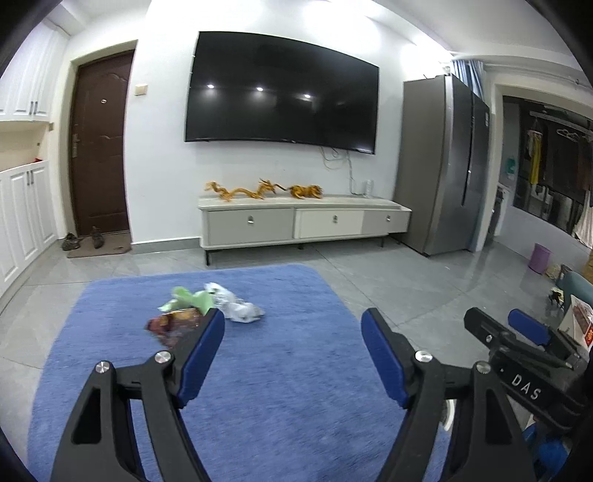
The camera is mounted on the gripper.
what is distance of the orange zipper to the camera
not in this picture
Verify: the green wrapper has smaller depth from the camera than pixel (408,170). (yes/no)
yes
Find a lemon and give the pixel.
not in this picture
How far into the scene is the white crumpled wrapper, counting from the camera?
approx. 360 millimetres
